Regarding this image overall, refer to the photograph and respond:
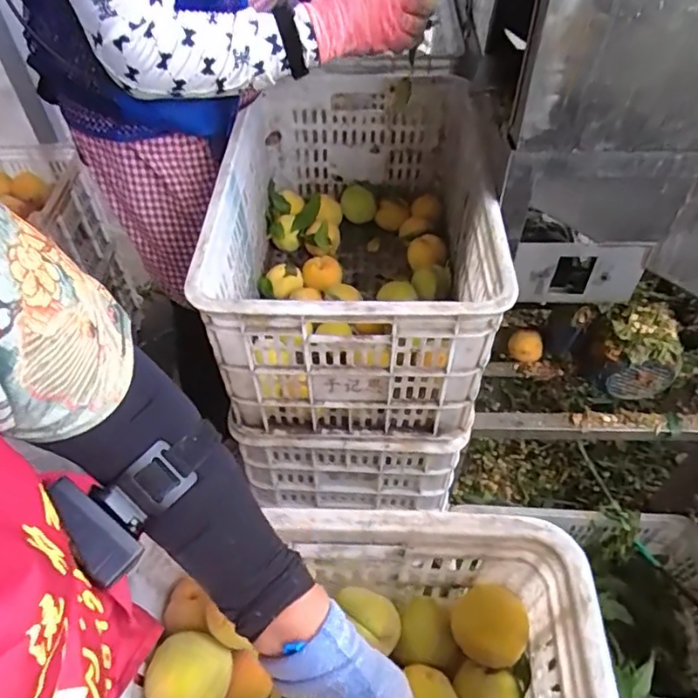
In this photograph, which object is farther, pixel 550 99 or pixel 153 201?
pixel 153 201

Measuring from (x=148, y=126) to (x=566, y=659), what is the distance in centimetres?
79.2

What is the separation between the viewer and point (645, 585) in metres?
1.263

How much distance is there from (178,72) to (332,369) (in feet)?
1.234

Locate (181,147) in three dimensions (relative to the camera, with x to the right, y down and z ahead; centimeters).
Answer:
(-24.2, -29.2, 82.0)

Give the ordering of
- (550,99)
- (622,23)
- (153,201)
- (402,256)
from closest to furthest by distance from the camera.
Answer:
1. (622,23)
2. (550,99)
3. (153,201)
4. (402,256)

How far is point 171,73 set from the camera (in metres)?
0.628

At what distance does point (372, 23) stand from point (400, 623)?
0.630 metres

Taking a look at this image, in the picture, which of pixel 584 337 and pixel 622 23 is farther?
pixel 584 337

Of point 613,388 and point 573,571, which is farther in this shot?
point 613,388

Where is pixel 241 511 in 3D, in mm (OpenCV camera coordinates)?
(-72, 108, 379)

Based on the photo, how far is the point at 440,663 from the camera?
1.677 ft

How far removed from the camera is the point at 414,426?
0.793m

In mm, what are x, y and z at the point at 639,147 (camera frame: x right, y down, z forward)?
(323, -225, 632)

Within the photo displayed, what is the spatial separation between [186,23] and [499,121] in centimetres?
37.2

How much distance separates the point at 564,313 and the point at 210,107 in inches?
32.33

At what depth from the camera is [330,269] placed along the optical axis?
94.0 centimetres

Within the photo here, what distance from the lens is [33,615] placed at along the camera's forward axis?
0.205 m

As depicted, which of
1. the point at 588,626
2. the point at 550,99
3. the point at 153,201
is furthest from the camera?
the point at 153,201

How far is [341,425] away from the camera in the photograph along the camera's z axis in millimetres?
798

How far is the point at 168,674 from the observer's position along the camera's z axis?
1.383 ft

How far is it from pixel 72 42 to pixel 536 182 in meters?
0.588

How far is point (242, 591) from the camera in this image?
36.0 centimetres
